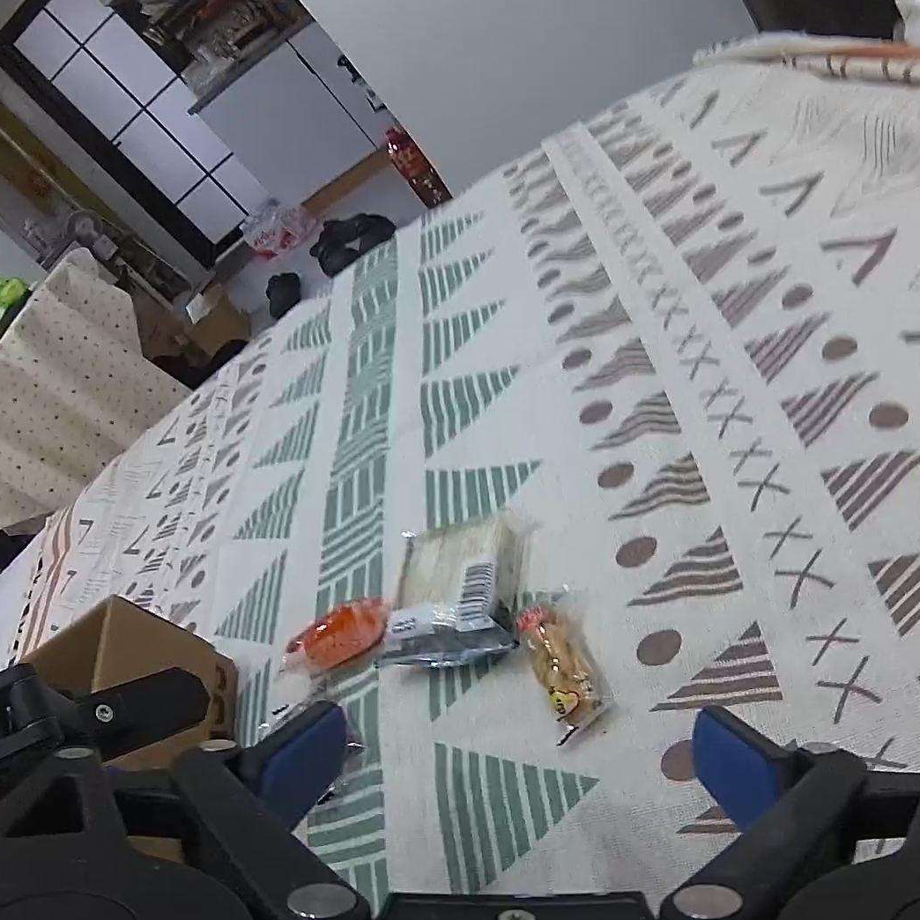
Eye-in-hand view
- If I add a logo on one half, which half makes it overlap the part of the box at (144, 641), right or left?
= left
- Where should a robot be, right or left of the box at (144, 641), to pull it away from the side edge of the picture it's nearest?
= right
